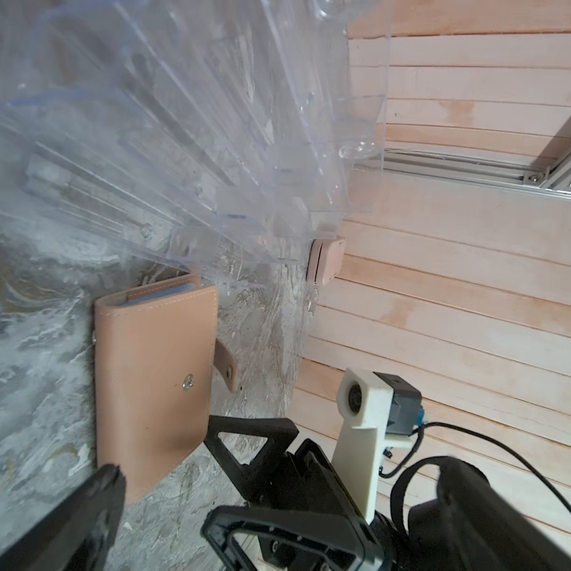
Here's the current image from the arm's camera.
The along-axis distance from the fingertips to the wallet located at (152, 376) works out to 6.6 centimetres.
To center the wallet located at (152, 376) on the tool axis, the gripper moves 6.5 centimetres to the left and 2.2 centimetres down.
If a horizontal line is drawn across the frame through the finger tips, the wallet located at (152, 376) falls above it.
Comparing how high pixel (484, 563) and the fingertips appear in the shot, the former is lower.
